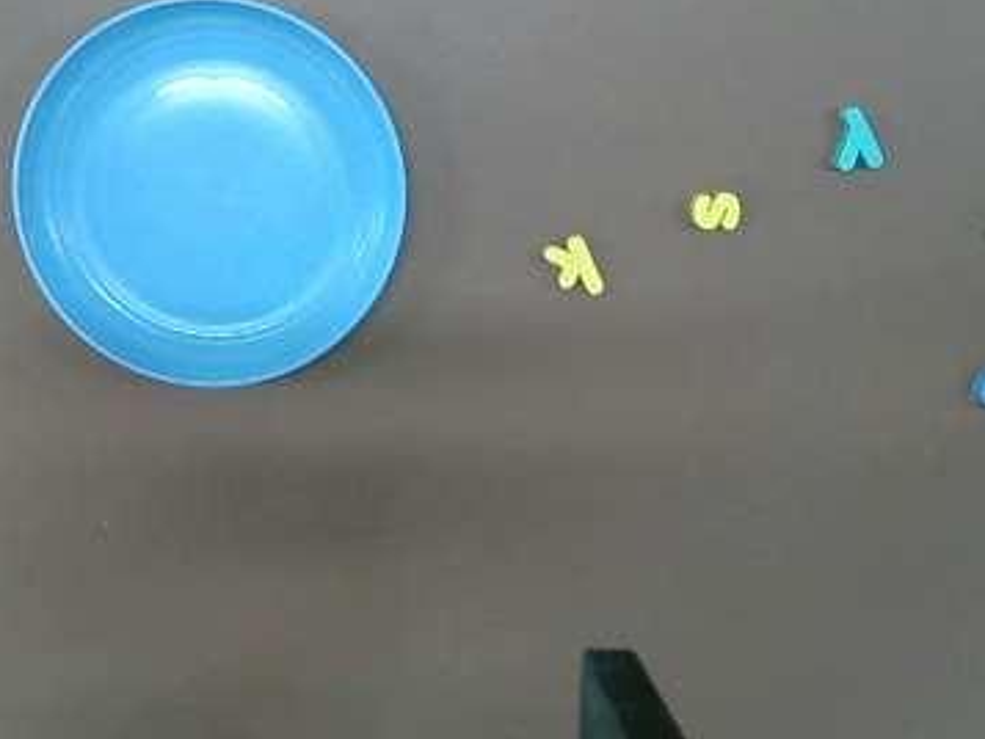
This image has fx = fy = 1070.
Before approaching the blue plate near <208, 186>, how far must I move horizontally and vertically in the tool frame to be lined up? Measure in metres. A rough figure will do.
left by 0.06, then up by 0.07
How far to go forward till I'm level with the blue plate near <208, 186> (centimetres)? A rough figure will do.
40
